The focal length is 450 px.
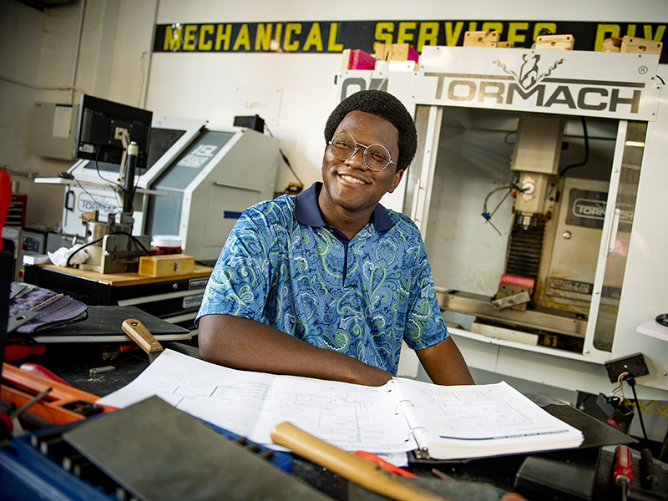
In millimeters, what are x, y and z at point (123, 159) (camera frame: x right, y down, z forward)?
(-1127, -486, 2439)

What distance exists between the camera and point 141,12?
4070 millimetres

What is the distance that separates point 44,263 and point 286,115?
2.13 m

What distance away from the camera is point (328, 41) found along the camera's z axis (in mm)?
3471

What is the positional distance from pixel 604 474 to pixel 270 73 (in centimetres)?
358

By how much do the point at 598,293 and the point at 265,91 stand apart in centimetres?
280

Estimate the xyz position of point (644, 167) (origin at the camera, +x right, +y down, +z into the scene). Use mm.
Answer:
(1385, -371, 2029)

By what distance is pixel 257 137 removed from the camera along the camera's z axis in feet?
10.2

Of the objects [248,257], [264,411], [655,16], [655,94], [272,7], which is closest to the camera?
[264,411]

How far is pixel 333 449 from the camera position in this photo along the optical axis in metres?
0.57

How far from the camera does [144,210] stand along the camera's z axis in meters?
2.73

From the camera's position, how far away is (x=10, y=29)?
4016mm

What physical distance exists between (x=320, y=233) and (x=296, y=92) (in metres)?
2.65

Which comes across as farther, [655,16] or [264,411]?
[655,16]

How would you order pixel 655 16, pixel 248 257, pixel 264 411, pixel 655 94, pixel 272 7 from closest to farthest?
1. pixel 264 411
2. pixel 248 257
3. pixel 655 94
4. pixel 655 16
5. pixel 272 7

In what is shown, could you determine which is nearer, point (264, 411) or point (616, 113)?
point (264, 411)

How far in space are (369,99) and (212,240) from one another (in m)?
1.77

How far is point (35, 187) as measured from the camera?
13.9 ft

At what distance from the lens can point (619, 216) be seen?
2.08 meters

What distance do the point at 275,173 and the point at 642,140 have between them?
7.57 feet

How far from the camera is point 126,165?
7.43 ft

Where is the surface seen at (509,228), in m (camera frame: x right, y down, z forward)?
(1.13, -0.14, 2.93)

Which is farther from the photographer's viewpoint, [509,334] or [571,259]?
[571,259]
